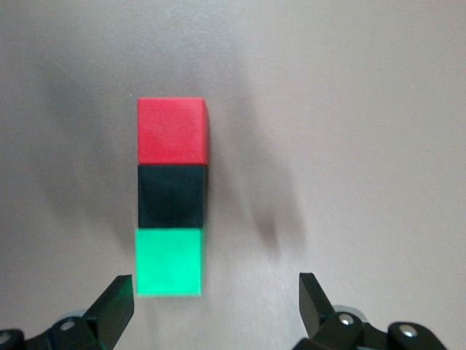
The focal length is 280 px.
<question>Find a red cube and give the pixel.</question>
<answer><172, 131></answer>
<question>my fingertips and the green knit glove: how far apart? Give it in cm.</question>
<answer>I can't find the green knit glove in this picture.</answer>
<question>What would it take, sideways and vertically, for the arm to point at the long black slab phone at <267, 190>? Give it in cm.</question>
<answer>This image doesn't seem to have a long black slab phone in it.</answer>
